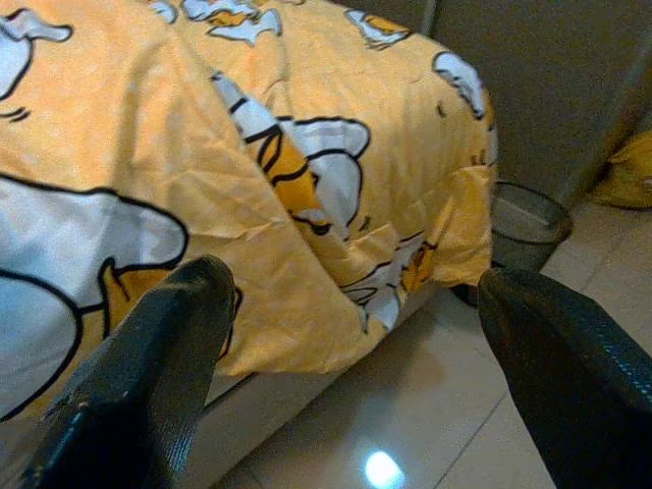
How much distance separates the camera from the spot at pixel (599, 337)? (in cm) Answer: roughly 6.7 cm
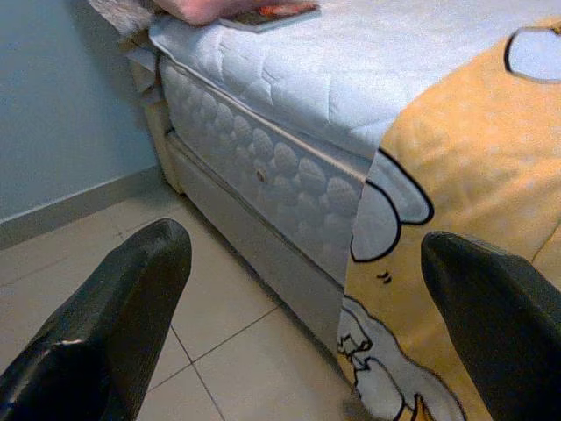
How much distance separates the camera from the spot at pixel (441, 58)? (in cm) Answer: roughly 50.1 cm
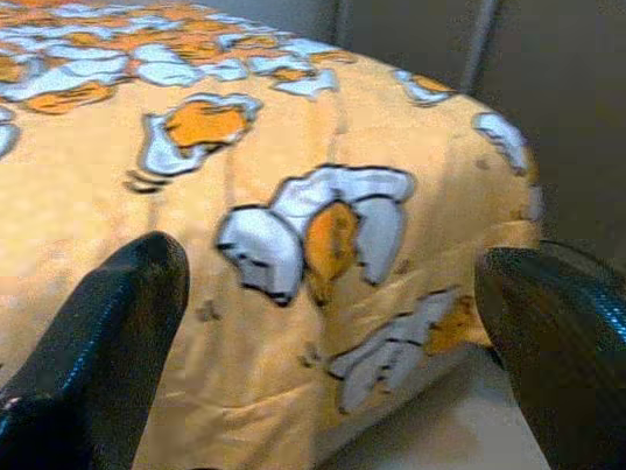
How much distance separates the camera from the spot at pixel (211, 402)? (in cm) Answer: roughly 47.4 cm
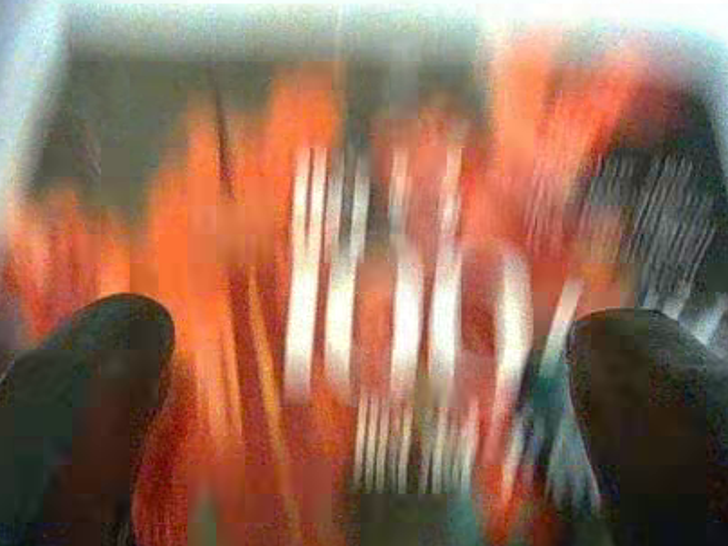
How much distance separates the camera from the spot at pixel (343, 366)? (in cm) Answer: roughly 12.3 cm
